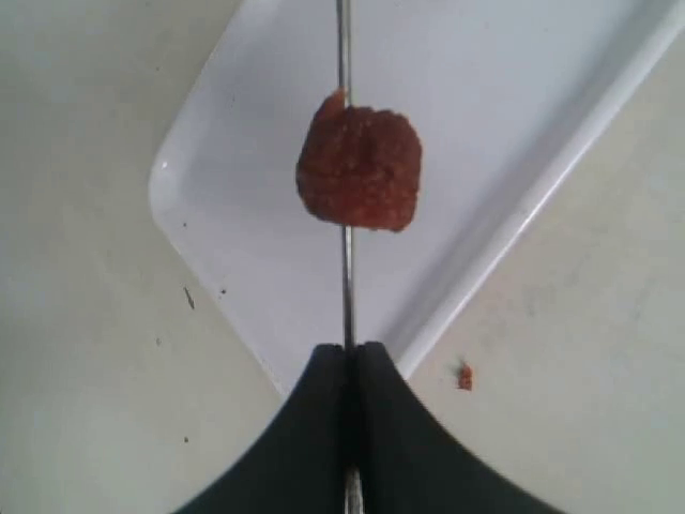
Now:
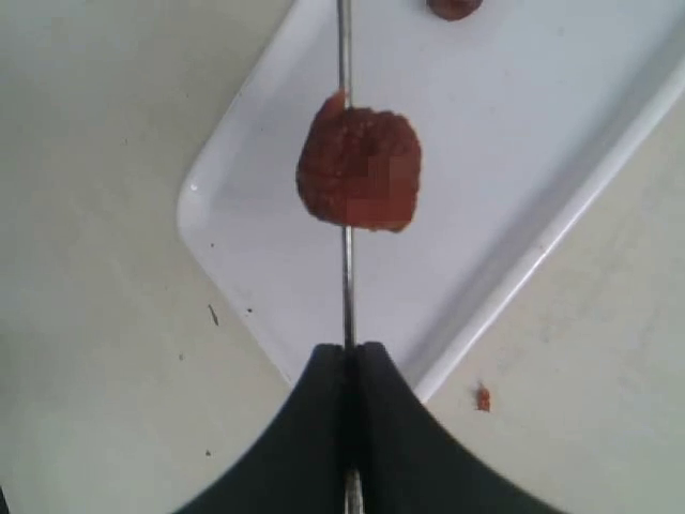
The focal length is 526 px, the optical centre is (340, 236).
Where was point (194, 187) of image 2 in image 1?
[164, 164]
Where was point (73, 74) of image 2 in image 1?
[45, 52]
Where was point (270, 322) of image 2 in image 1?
[244, 303]
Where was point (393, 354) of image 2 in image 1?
[370, 333]
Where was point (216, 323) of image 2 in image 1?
[192, 307]
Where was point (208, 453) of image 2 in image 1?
[186, 439]
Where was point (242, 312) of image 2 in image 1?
[215, 293]
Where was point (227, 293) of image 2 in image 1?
[200, 274]
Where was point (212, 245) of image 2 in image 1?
[184, 224]
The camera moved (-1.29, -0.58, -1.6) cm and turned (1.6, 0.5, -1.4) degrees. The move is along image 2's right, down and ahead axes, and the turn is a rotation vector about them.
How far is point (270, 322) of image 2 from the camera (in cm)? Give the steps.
In image 1: (244, 303)
Lens distortion: small
Corrected for the turn = (244, 303) rotated by (-1.6, -0.5, 1.4) degrees = (237, 316)
Shift in x = 237 - 270 = -33 px
Pixels from centre = 237 - 340 = -103 px
Depth = (focal length × move right - pixels from centre × move ahead) / shift = (526 × (-1.29) - (-103) × (-1.6)) / (-33) = (-678.54 - 164.8) / (-33) = -843.34 / (-33) = 25.6 cm
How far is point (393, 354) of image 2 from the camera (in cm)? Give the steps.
In image 1: (370, 333)
Lens distortion: small
Corrected for the turn = (370, 333) rotated by (-1.6, -0.5, 1.4) degrees = (363, 349)
Shift in x = 363 - 393 = -30 px
Pixels from centre = 363 - 340 = 23 px
Depth = (focal length × move right - pixels from centre × move ahead) / shift = (526 × (-1.29) - 23 × (-1.6)) / (-30) = (-678.54 - (-36.8)) / (-30) = -641.74 / (-30) = 21.4 cm
